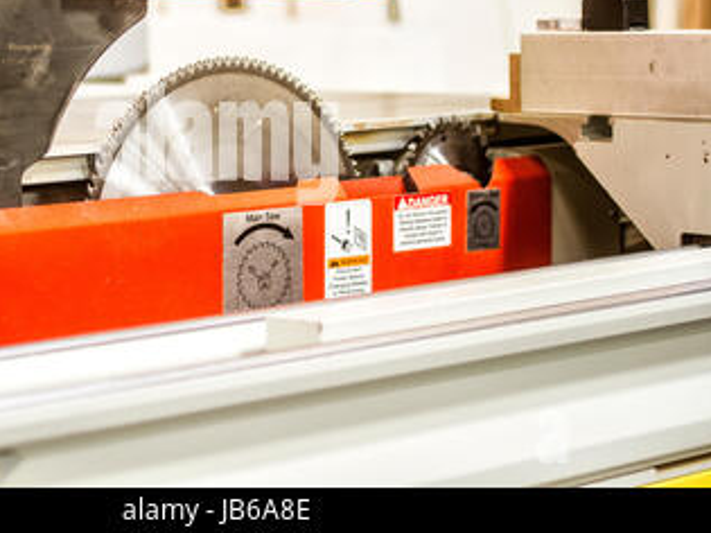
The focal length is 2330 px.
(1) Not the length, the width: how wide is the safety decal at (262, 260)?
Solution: 0.1 m
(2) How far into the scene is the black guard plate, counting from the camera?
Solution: 2.5 m
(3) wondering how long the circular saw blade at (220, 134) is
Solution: 0.3 m
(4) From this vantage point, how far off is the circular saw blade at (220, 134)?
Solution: 2.7 m
